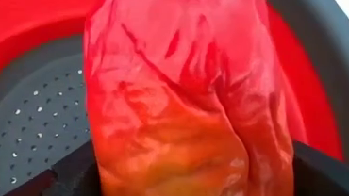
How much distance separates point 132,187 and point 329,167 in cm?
4.9

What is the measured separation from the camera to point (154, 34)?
73 mm

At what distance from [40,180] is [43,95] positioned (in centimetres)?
10.7

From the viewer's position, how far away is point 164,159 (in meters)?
0.071

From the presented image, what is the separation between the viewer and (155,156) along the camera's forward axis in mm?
71

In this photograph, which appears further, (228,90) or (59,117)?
(59,117)

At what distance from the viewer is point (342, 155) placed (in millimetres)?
107

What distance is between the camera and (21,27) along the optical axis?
0.449 feet

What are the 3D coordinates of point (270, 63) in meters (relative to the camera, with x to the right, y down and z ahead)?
(0.024, -0.009, 0.077)

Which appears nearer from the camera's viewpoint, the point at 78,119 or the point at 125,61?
the point at 125,61

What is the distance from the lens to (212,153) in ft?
0.235

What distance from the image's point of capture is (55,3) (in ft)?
0.448

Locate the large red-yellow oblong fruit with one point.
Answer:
(191, 94)

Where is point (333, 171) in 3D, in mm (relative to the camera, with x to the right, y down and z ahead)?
(38, 18, 75)

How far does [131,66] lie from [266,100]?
0.034 m

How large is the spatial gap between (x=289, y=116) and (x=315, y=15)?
40 mm

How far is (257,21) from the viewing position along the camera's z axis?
7.7 centimetres

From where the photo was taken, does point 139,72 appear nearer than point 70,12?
Yes
